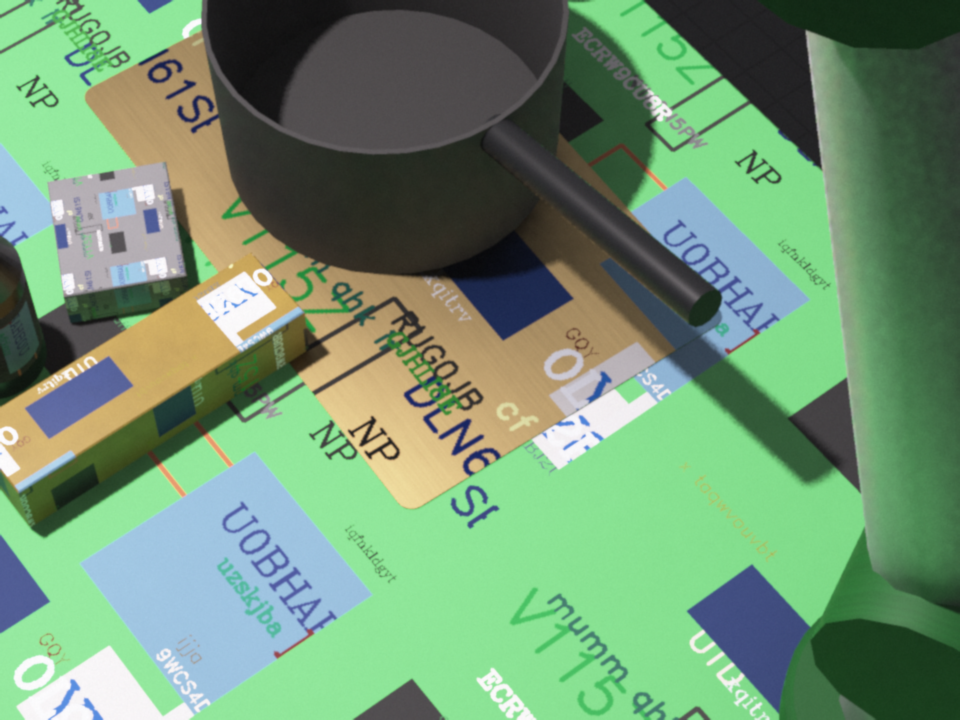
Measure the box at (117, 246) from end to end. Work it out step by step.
Real span ≈ 8.4 cm
Endpoints: (105, 172), (129, 312)
Span in the image = √((129 − 105)² + (312 − 172)²) = 142 px
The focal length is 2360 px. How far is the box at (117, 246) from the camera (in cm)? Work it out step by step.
Depth = focal length × real span ÷ span in the image = 2360 × 8.4 ÷ 142 = 139.6 cm
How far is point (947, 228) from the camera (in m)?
0.80
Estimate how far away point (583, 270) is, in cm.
133.1
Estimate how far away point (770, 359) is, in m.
1.30
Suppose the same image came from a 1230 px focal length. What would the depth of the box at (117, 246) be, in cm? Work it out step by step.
Depth = focal length × real span ÷ span in the image = 1230 × 8.4 ÷ 142 = 72.8 cm
